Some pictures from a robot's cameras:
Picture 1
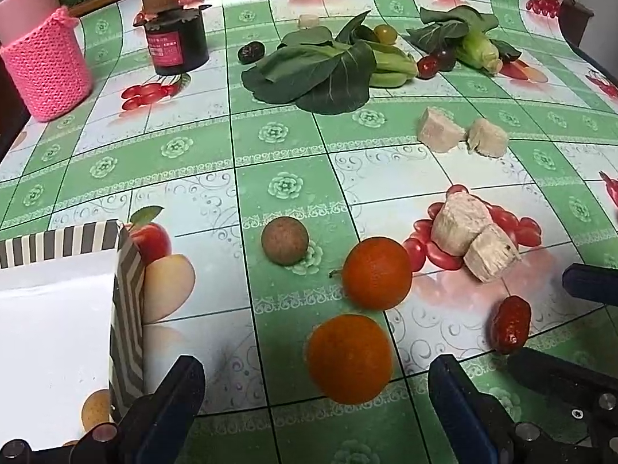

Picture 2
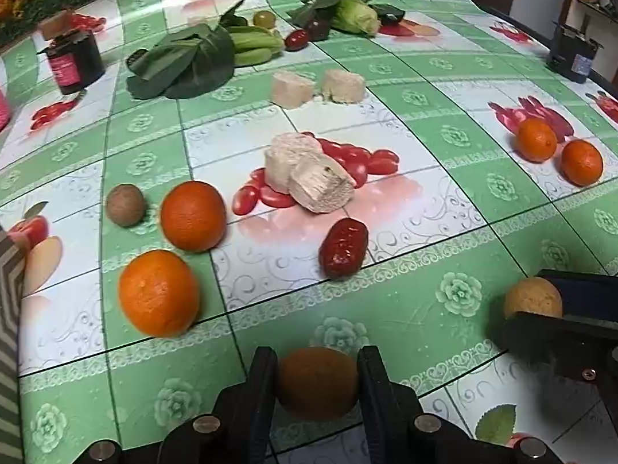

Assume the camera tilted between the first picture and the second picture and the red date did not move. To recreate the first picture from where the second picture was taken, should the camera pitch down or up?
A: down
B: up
B
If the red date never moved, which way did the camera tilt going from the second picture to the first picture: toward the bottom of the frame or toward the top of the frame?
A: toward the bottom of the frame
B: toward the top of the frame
B
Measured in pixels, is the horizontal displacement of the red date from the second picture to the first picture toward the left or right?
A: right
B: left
A
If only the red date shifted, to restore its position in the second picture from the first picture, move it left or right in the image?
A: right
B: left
B
